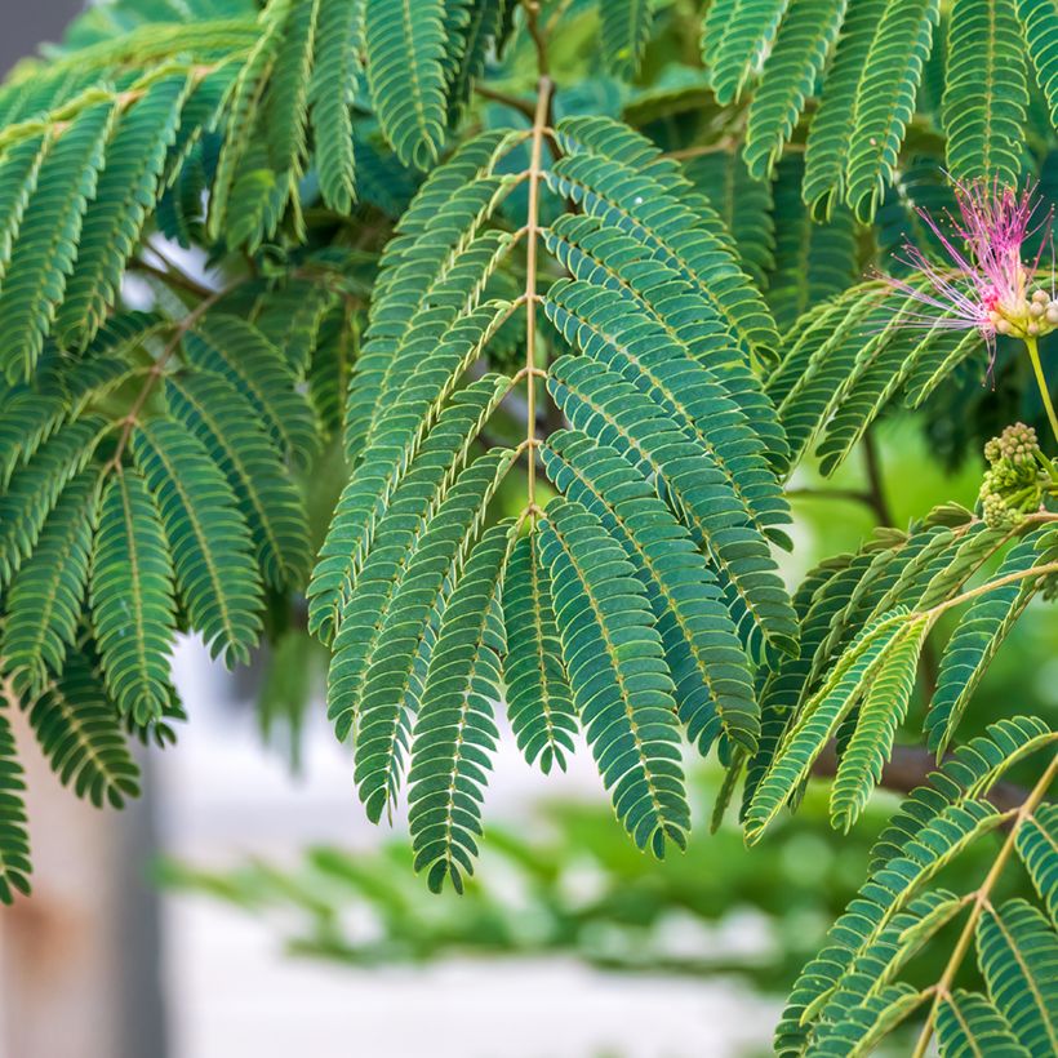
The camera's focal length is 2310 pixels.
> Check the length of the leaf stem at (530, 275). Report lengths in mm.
The estimated length of the leaf stem at (530, 275) is 131mm.
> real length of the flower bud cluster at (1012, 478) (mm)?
The longest visible dimension of the flower bud cluster at (1012, 478) is 25mm.
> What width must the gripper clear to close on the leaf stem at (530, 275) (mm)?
The estimated width of the leaf stem at (530, 275) is 2mm.
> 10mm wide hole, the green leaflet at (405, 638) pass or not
no
